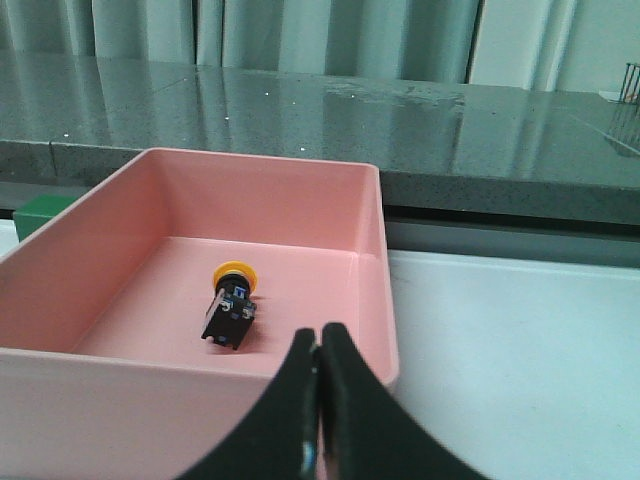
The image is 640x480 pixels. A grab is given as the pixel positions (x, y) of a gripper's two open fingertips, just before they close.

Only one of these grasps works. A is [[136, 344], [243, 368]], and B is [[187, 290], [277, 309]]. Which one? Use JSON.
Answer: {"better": "B", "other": "misses"}

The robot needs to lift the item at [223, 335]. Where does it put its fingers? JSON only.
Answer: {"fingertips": [[201, 312], [262, 313]]}

